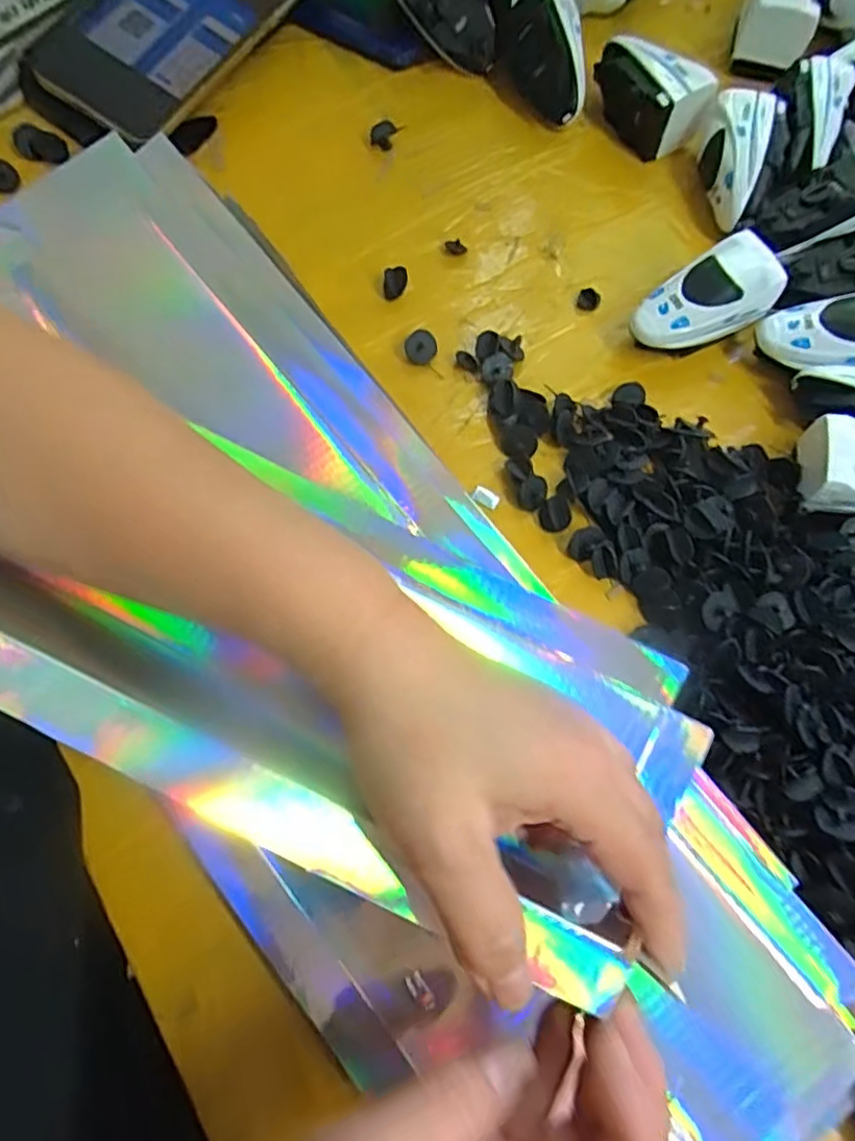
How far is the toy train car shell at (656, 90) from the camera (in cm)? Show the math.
Edges: (595, 65), (696, 126)
True size ≈ 7.1 cm
Size in the image = √((696 − 595)² + (126 − 65)²) = 118 px
Focal length ≈ 620 px
Depth = focal length × true size ÷ size in the image = 620 × 7.1 ÷ 118 = 37.3 cm
